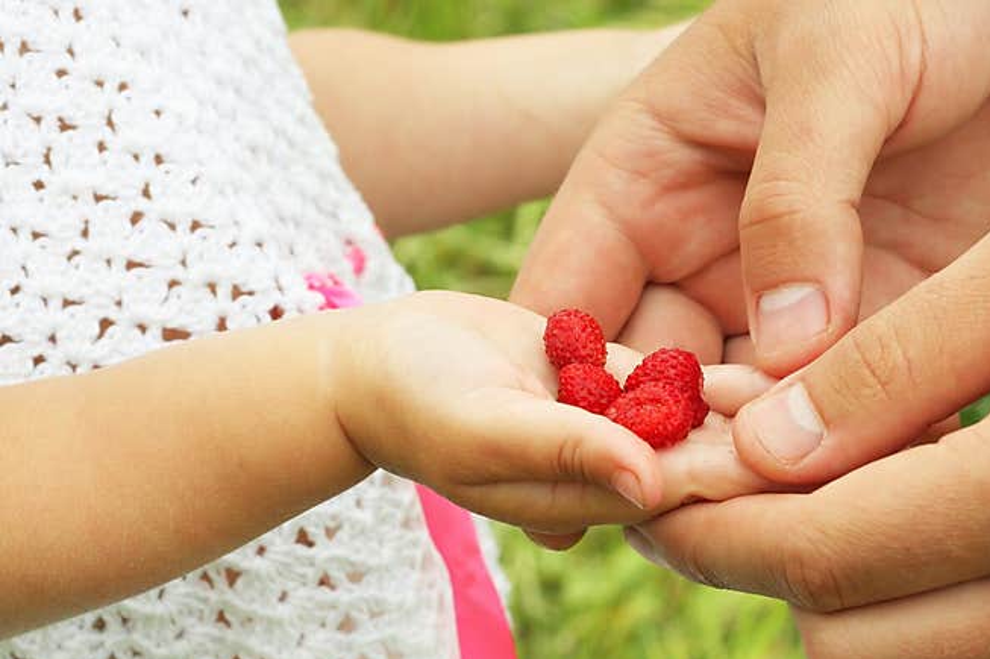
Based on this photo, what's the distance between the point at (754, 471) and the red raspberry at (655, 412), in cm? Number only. 3.4
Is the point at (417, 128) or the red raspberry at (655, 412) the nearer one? red raspberry at (655, 412)
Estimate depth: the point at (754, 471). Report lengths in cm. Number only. 59.1
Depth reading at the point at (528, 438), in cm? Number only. 52.8
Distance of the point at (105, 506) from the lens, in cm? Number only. 55.7
